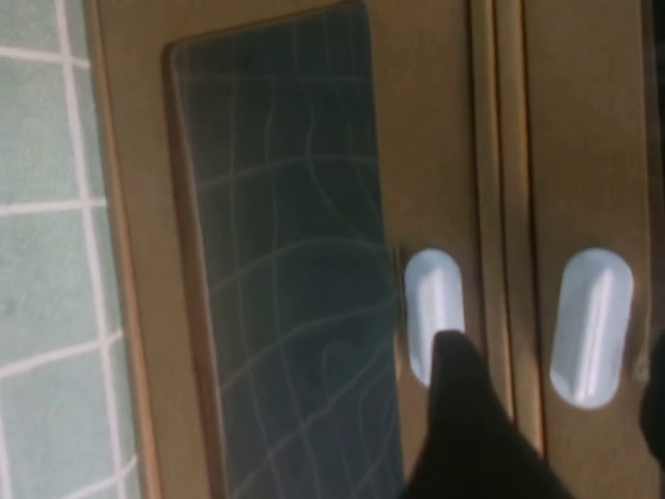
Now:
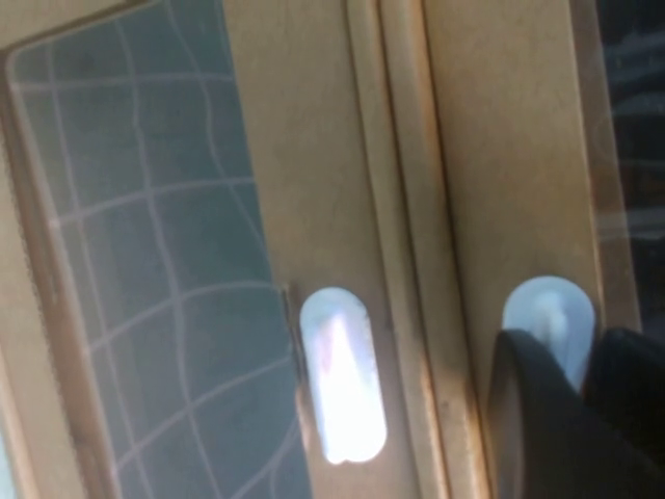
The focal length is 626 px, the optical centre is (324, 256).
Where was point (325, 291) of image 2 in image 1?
[427, 251]
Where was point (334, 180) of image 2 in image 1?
[437, 171]
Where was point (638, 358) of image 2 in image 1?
on the gripper
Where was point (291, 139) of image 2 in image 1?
[407, 140]
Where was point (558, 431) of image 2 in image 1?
on the gripper
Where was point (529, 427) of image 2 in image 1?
on the gripper
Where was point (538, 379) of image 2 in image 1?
on the gripper
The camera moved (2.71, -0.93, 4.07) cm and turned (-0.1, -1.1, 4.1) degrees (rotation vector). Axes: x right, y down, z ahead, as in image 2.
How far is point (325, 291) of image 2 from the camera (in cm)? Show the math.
In image 1: (427, 251)
Lens distortion: small
Corrected for the turn = (427, 251) rotated by (0.1, 1.1, -4.1) degrees = (439, 242)
Disparity in x = 439 - 325 = 114 px
Pixels from centre = 439 - 324 = 115 px
Depth = (focal length × move right - pixels from centre × move ahead) / disparity = (626 × 2.71 - 115 × 4.07) / 114 = (1696.46 - 468.05) / 114 = 1228.41 / 114 = 10.8 cm
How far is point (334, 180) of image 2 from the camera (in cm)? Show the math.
In image 1: (437, 171)
Lens distortion: small
Corrected for the turn = (437, 171) rotated by (0.1, 1.1, -4.1) degrees = (443, 161)
Disparity in x = 443 - 334 = 109 px
Pixels from centre = 443 - 324 = 119 px
Depth = (focal length × move right - pixels from centre × move ahead) / disparity = (626 × 2.71 - 119 × 4.07) / 109 = (1696.46 - 484.33) / 109 = 1212.13 / 109 = 11.1 cm
